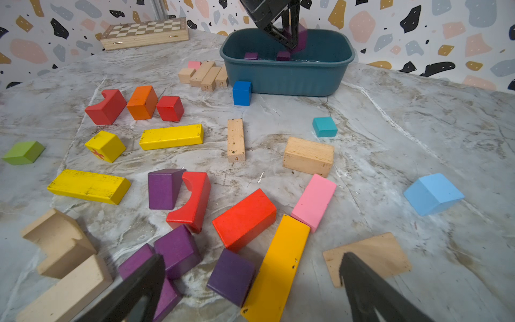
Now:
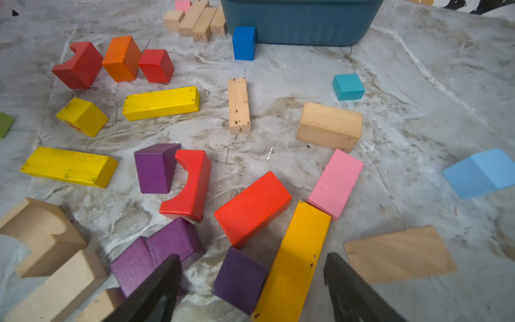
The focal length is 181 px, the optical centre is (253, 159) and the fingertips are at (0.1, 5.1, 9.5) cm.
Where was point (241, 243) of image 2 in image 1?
[234, 248]
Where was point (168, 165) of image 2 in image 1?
[174, 185]
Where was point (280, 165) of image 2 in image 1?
[269, 187]
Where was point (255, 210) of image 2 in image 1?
[246, 219]
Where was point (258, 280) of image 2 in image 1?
[247, 276]
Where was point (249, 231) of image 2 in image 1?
[240, 236]
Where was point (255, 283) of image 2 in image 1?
[244, 278]
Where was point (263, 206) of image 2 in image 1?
[252, 215]
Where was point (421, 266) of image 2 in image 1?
[384, 266]
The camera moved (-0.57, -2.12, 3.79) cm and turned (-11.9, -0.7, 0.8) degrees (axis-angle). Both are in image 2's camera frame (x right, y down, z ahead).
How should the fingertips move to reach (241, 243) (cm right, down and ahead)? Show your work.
Match in image 1: (234, 248)
Lens distortion: small
With the camera's turn undone = (234, 248) rotated by (11.9, 0.7, -0.8) degrees = (238, 205)
Disparity in y = 205 - 243 = -38 px
Pixels from centre = 205 - 159 = 46 px
Depth = (focal length · move down - pixels from centre · move ahead) / disparity = (181 · (-2.12) - 46 · 3.79) / (-38) = (-383.72 - 174.34) / (-38) = -558.06 / (-38) = 14.7 cm
Right of the camera ≈ -1.0 cm
Down from the camera ≈ 6.4 cm
From the fingertips = (right, down, depth) - fingertips = (-1.0, 6.4, 14.7) - (0.1, 5.1, 9.5) = (-1.1, 1.3, 5.2) cm
Between the fingers? no
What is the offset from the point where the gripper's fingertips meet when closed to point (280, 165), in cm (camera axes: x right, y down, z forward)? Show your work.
Match in image 1: (269, 187)
Lens distortion: small, but non-square pixels can throw off triangulation
Depth ≈ 19.4 cm
Right of the camera = (x - centre x) · depth / focal length = (280 - 253) · 19.4 / 181 = 2.9 cm
Down from the camera = (y - centre y) · depth / focal length = (165 - 159) · 19.4 / 181 = 0.6 cm
From the fingertips = (right, down, depth) - fingertips = (2.9, 0.6, 19.4) - (0.1, 5.1, 9.5) = (2.8, -4.5, 9.9) cm
Between the fingers? no
